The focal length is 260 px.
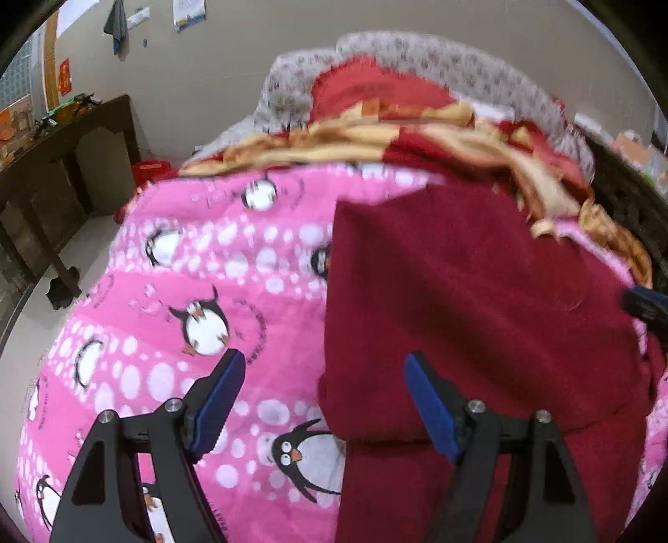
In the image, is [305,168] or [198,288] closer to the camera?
[198,288]

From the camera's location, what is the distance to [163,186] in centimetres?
25.5

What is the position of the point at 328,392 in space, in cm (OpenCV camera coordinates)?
(0.3, 6.2, 13.9)

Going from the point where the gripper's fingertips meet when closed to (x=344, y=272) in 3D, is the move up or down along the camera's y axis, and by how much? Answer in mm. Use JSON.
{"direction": "up", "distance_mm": 44}

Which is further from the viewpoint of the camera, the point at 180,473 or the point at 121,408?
the point at 121,408

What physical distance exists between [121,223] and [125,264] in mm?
159

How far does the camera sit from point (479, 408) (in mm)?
67

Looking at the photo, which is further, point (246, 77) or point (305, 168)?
point (246, 77)

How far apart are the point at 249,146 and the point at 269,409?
35.7 centimetres

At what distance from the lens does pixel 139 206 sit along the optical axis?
0.24 metres

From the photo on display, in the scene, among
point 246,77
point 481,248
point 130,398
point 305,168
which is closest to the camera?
point 130,398

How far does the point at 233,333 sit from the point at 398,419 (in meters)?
0.12

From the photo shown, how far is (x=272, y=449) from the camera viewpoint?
0.12m

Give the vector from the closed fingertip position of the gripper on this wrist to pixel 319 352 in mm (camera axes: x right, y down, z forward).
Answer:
(-2, 9, 33)

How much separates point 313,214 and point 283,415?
0.16m

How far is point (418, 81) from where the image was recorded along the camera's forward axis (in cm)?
44.9

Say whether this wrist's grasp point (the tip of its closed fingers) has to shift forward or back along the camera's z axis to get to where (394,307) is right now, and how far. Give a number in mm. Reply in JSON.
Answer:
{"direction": "forward", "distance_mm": 31}

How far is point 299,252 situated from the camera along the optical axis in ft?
0.65

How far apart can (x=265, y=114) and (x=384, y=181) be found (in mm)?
695

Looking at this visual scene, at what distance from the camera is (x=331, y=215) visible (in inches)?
8.14

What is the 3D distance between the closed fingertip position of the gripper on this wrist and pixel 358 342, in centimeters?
3.1

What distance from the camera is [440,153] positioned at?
0.24 meters

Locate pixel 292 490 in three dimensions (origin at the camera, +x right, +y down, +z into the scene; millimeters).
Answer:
(-18, 117, 110)

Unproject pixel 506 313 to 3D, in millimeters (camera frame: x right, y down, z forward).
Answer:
(130, 20, 147)

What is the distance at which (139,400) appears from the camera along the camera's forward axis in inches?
4.72

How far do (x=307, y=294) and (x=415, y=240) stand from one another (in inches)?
3.42

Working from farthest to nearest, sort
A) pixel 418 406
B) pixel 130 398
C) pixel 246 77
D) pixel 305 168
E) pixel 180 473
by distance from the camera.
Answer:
pixel 246 77, pixel 305 168, pixel 130 398, pixel 418 406, pixel 180 473
